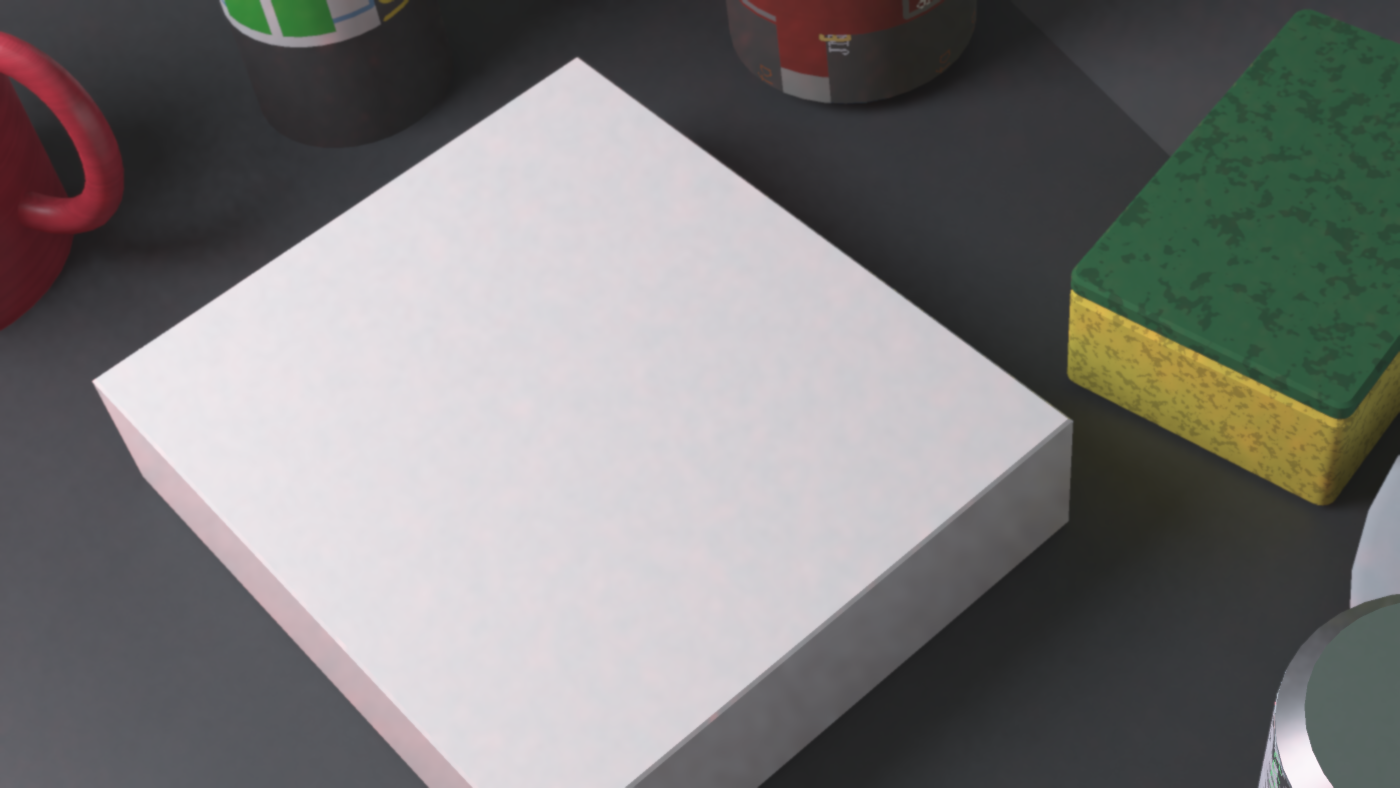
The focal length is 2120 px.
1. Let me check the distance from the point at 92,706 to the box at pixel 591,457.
138mm
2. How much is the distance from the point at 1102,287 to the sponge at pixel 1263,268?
38mm
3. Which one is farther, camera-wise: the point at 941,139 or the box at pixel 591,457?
the point at 941,139
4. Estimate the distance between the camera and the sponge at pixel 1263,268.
504mm
